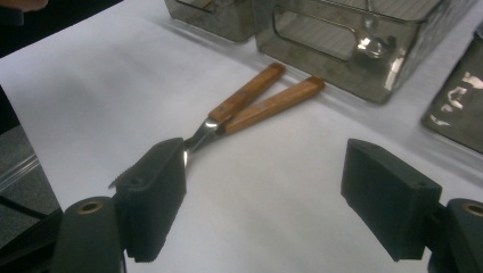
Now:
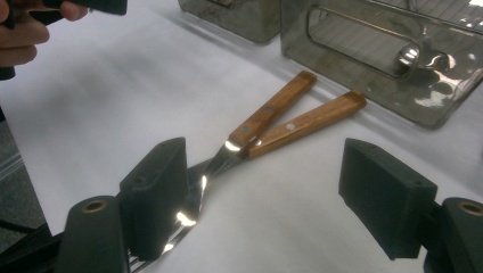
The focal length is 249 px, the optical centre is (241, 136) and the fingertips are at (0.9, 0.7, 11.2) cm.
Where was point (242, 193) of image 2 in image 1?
[220, 166]
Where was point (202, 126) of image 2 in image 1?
[186, 112]
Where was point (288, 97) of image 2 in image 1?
[260, 83]
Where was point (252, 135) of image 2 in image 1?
[227, 114]
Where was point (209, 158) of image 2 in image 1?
[191, 137]
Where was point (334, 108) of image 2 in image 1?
[297, 90]
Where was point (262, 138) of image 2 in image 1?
[237, 116]
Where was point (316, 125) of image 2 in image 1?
[282, 105]
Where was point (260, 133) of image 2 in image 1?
[235, 112]
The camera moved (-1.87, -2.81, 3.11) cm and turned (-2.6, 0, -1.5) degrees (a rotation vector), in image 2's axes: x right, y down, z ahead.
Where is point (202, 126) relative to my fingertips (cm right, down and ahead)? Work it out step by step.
Same point in image 1: (186, 112)
Lens distortion: small
Corrected for the turn = (186, 112) rotated by (2.6, 0, 1.5) degrees = (186, 99)
Shift in y = 99 - 126 = -27 px
Pixels from centre = 99 - 136 = -37 px
Depth = (focal length × move down - pixels from centre × move ahead) / shift = (249 × (-2.81) - (-37) × 3.11) / (-27) = (-699.69 - (-115.07)) / (-27) = -584.62 / (-27) = 21.7 cm
Right of the camera = (x - centre x) × depth / focal length = (202 - 241) × 21.7 / 249 = -3.4 cm
Down from the camera = (y - centre y) × depth / focal length = (126 - 136) × 21.7 / 249 = -0.9 cm
From the fingertips = (right, down, depth) - fingertips = (-3.4, -0.9, 21.7) - (0.9, 0.7, 11.2) = (-4.3, -1.6, 10.5) cm
Between the fingers? no
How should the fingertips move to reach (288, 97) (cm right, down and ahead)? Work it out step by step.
Same point in image 1: (260, 83)
Lens distortion: small
Corrected for the turn = (260, 83) rotated by (2.6, 0, 1.5) degrees = (262, 72)
Shift in x = 262 - 288 = -26 px
Pixels from centre = 262 - 241 = 21 px
Depth = (focal length × move right - pixels from centre × move ahead) / shift = (249 × (-1.87) - 21 × 3.11) / (-26) = (-465.63 - 65.31) / (-26) = -530.94 / (-26) = 20.4 cm
Right of the camera = (x - centre x) × depth / focal length = (288 - 241) × 20.4 / 249 = 3.9 cm
Down from the camera = (y - centre y) × depth / focal length = (97 - 136) × 20.4 / 249 = -3.2 cm
From the fingertips = (right, down, depth) - fingertips = (3.9, -3.2, 20.4) - (0.9, 0.7, 11.2) = (3.0, -3.9, 9.2) cm
Between the fingers? no
